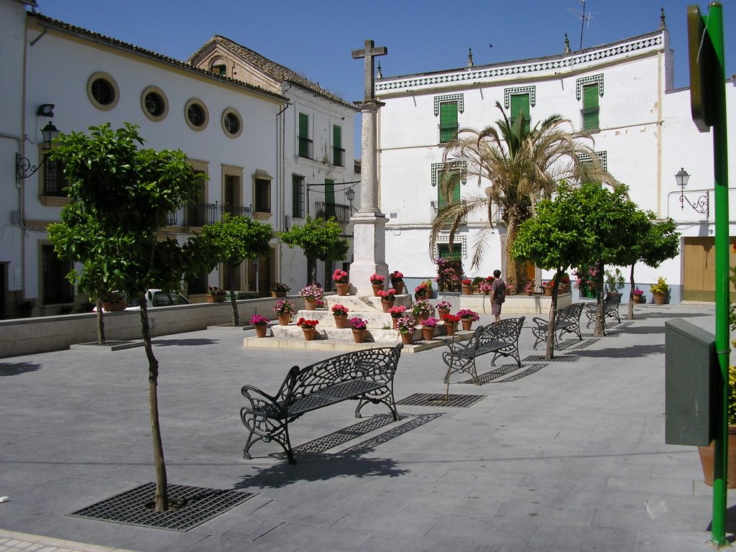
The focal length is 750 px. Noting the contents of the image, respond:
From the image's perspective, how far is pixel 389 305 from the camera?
50.7ft

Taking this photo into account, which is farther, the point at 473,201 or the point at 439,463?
the point at 473,201

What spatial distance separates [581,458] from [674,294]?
24.0m

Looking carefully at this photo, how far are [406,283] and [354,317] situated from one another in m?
18.8

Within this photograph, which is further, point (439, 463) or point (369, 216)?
point (369, 216)

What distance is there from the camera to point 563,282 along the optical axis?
73.5 ft

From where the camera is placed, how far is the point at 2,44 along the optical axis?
65.2ft

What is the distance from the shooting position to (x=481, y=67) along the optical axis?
31828mm

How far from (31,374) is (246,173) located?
1878 cm

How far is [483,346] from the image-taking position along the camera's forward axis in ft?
37.4

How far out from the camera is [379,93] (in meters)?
34.1

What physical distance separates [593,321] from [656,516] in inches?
610

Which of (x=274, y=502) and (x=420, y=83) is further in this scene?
(x=420, y=83)

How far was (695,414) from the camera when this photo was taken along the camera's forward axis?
4129mm

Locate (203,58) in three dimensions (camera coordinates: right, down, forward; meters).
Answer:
(-7.32, -9.65, 33.31)

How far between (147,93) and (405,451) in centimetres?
2101

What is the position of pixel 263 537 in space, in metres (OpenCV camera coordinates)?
(-0.66, 1.66, 4.74)

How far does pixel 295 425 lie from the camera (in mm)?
8062

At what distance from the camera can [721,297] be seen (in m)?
4.11

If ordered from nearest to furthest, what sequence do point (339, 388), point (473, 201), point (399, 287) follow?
point (339, 388), point (399, 287), point (473, 201)

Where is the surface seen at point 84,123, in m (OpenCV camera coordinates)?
(-8.55, -4.58, 22.64)

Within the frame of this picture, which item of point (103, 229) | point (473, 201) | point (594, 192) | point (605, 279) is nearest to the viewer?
point (103, 229)

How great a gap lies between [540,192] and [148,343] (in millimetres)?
19895
